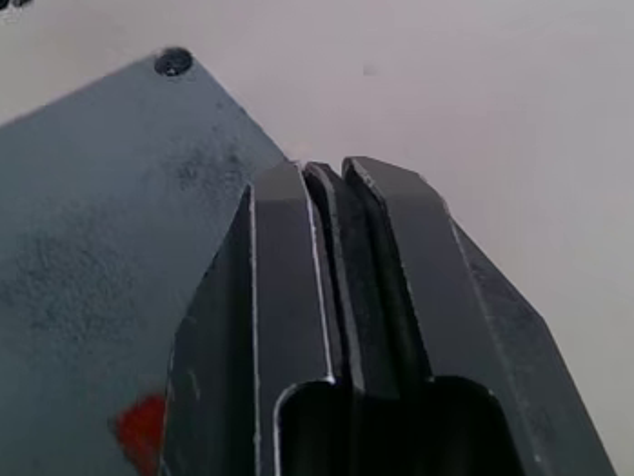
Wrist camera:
> What distance separates the spot at pixel [11, 329] from the camera? Reply in plain English.
Somewhere near 0.111 m.
> Distance of the spot at pixel [491, 320] from the lens? Reply in plain English.
It's roughly 0.066 m from the lens.
> Where along the depth axis is the spot at pixel [375, 287], counting from the camera? Reply in plain English.
Looks like 0.070 m.
> Guess how far the spot at pixel [162, 284] is from the lens. Reply in plain English.
That's 0.116 m.
> how far away is the spot at pixel [77, 395] from the camera in this shot
Reply in plain English.
Roughly 0.106 m from the viewpoint.
> Estimate the camera's range to the spot at pixel [28, 426]. Reply in plain English.
Close to 0.104 m.
> What's the z-distance of the spot at pixel [424, 298] from the camera? Reply in plain English.
Around 0.065 m.
